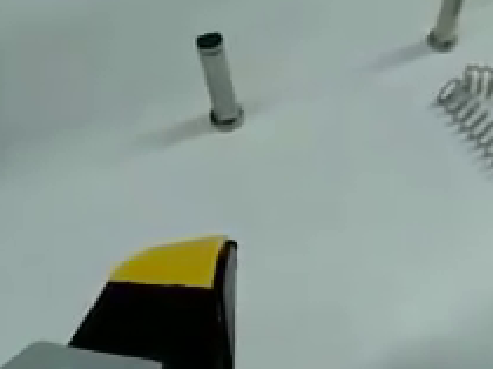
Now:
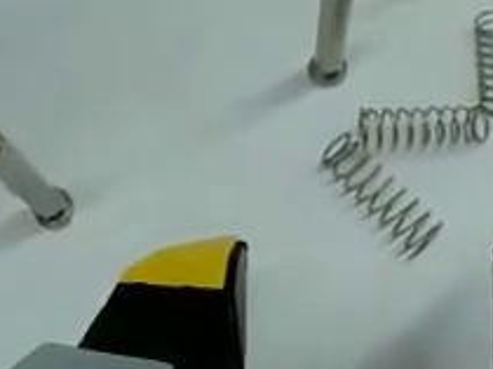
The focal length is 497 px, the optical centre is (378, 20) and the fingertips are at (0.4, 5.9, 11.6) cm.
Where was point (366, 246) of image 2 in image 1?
[465, 162]
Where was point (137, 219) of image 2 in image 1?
[294, 129]
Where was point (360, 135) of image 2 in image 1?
[465, 82]
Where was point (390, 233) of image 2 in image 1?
[483, 153]
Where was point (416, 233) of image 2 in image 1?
out of view
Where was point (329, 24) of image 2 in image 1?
[451, 3]
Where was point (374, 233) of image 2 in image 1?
[471, 152]
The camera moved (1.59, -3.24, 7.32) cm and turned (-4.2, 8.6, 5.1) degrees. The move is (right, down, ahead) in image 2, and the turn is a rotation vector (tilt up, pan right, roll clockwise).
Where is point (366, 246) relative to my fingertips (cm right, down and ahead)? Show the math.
Match in image 1: (465, 162)
Lens distortion: too large to triangulate
Estimated depth ≈ 16.4 cm
Right of the camera ≈ -0.4 cm
Down from the camera ≈ 8.1 cm
From the fingertips = (right, down, depth) - fingertips = (-0.4, 8.1, 16.4) - (0.4, 5.9, 11.6) = (-0.8, 2.2, 4.8) cm
Between the fingers? no
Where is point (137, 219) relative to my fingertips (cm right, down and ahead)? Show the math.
Match in image 1: (294, 129)
Lens distortion: too large to triangulate
Estimated depth ≈ 15.5 cm
Right of the camera ≈ -8.8 cm
Down from the camera ≈ 7.3 cm
From the fingertips = (right, down, depth) - fingertips = (-8.8, 7.3, 15.5) - (0.4, 5.9, 11.6) = (-9.2, 1.4, 3.9) cm
Between the fingers? no
